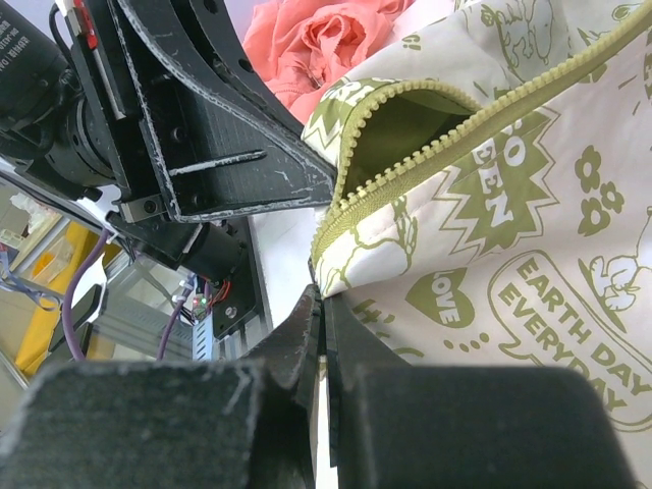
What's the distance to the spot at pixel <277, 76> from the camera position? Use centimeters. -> It's 60.2 centimeters away.
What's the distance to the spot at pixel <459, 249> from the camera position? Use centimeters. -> It's 13.8 centimeters away.
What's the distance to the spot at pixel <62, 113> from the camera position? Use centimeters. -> It's 23.0 centimeters away.
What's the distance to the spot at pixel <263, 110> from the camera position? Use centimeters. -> It's 16.0 centimeters away.
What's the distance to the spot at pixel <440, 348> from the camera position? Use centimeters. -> It's 14.8 centimeters away.
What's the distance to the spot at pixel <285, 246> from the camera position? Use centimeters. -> It's 46.2 centimeters away.
